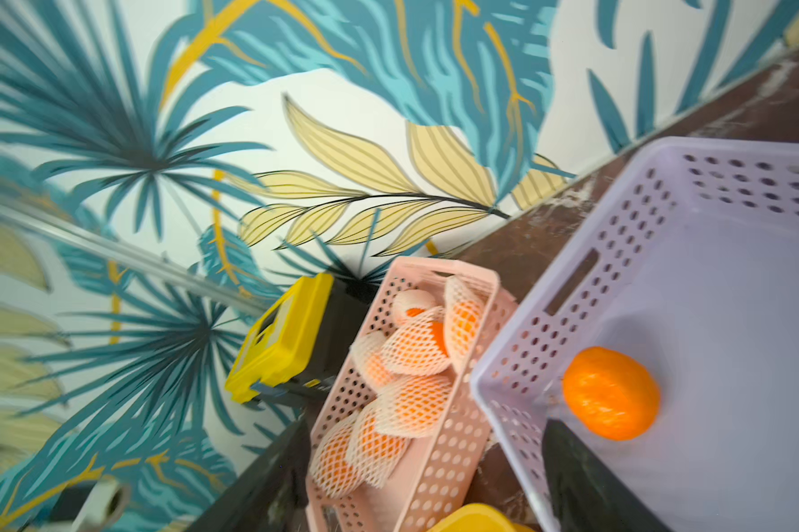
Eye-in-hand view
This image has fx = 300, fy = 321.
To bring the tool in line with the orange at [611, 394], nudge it right.
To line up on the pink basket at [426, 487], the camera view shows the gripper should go down.
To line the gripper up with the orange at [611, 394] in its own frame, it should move 14cm right and 9cm down.
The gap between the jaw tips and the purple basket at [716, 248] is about 30cm.
